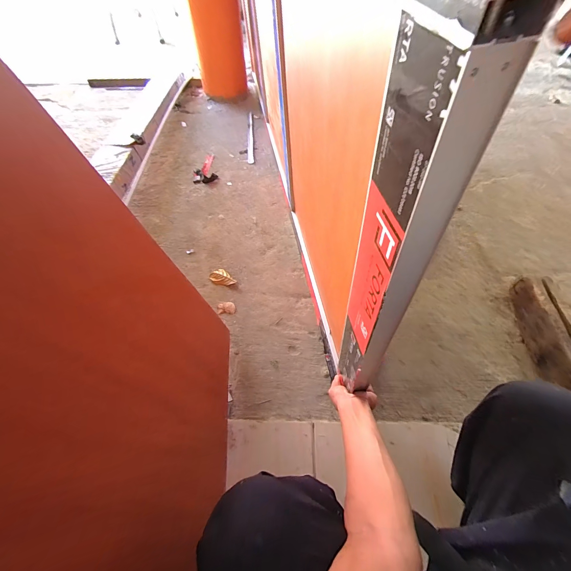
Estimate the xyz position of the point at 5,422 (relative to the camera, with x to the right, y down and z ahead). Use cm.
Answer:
(-19.6, 9.6, 20.5)

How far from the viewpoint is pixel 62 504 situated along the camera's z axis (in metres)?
0.289

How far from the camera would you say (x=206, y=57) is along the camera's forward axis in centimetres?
154.6

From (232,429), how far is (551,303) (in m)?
0.862

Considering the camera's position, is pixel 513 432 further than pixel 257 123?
No

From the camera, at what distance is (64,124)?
1.493 meters

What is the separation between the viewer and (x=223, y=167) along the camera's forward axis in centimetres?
129.3

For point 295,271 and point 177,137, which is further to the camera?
point 177,137

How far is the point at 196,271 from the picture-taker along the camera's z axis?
93.1 cm

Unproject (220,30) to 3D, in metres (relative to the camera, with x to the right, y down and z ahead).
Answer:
(-0.335, -1.308, 1.499)

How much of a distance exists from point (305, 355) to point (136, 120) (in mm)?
1448

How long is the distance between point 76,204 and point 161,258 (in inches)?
6.67

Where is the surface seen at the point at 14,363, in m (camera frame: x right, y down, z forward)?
(-0.202, 0.058, 0.217)

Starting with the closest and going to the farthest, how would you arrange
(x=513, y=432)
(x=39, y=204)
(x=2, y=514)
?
(x=2, y=514)
(x=39, y=204)
(x=513, y=432)

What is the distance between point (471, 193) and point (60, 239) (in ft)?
4.466

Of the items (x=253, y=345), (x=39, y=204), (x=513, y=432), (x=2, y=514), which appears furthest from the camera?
(x=253, y=345)

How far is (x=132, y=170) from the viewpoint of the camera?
106.7cm

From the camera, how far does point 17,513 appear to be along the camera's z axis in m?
0.241

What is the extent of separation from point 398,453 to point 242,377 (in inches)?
15.83

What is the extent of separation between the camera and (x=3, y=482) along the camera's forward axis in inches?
8.71

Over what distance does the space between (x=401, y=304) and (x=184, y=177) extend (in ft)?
3.907

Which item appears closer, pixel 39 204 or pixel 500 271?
pixel 39 204

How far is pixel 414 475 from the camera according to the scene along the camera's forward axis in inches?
24.99
